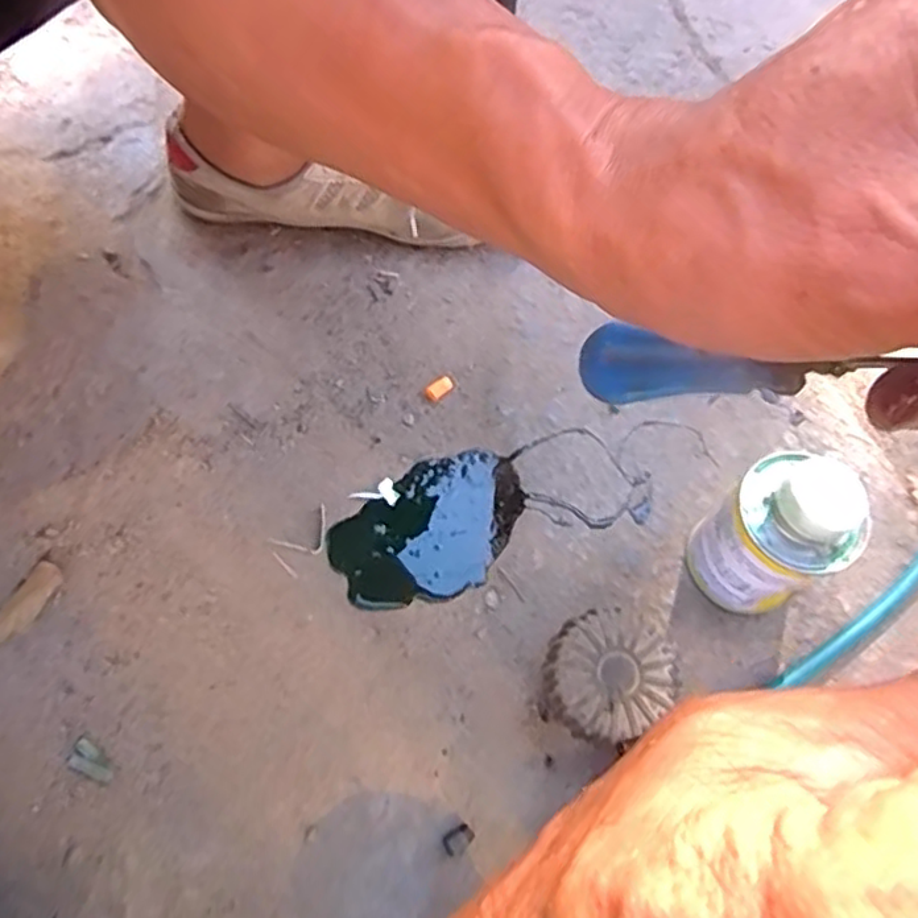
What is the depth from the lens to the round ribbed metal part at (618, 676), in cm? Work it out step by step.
Edge pixels: (613, 606), (613, 746)
True span across the line of sight: about 7.8 cm
Span in pixels = 746 - 606 = 140 px
Focal length: about 760 px
Distance = focal length * true span / span in pixels = 760 * 7.8 / 140 = 42.3 cm
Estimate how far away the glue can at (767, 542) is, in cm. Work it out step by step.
Edge pixels: (691, 577), (863, 482)
True span across the line of sight: about 10.8 cm
Span in pixels = sqrt((863 - 691)^2 + (577 - 482)^2) = 196 px
Distance = focal length * true span / span in pixels = 760 * 10.8 / 196 = 41.9 cm
